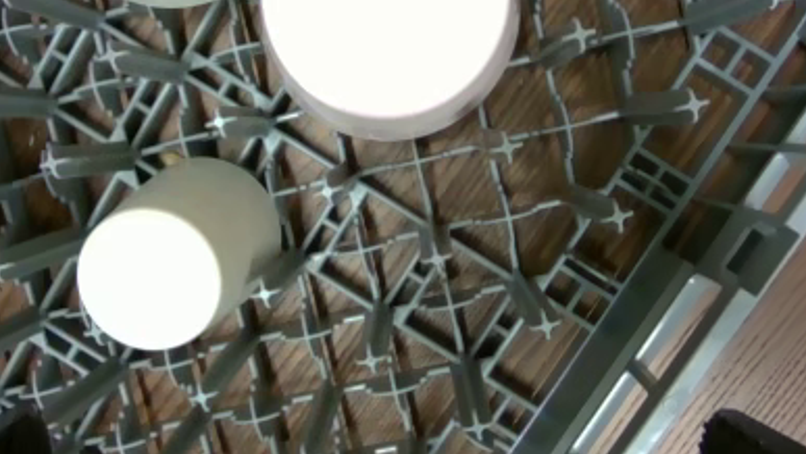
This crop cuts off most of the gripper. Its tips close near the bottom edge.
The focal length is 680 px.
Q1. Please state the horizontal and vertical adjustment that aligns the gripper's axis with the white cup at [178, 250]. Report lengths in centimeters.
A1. left: 8 cm, then down: 5 cm

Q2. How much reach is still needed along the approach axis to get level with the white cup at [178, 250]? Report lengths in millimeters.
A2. 153 mm

